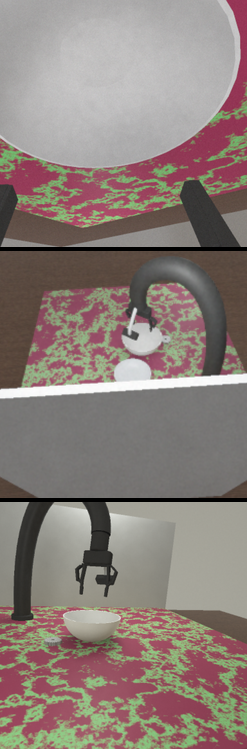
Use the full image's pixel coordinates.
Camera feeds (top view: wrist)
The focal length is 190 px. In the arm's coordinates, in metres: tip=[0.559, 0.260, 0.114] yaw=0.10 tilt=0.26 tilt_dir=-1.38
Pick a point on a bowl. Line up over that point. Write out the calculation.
Bowl: at (99, 60)
Going straight down, the gripper lands at: (92, 49)
Offset right in the image: about 0.007 m
Offset up in the image: about -0.014 m
Image right, in the arm's axes = (cos(yaw), sin(yaw)) = (cos(0.10), sin(0.10)) = (0.995, 0.100)
Image up, in the arm's axes = (-sin(yaw), cos(yaw)) = (-0.100, 0.995)
Move = offset right * image right + offset up * image up = 0.007 * (0.995, 0.100) + (-0.014) * (-0.100, 0.995) = (0.008, -0.013) m
New position = tip + move = (0.559, 0.260) + (0.008, -0.013) = (0.567, 0.247) m
Distance to move = sqrt(0.008^2 + (-0.013)^2) = 0.015 m
Lined up already (within 0.02 m)? 0.015 < 0.02, so yes
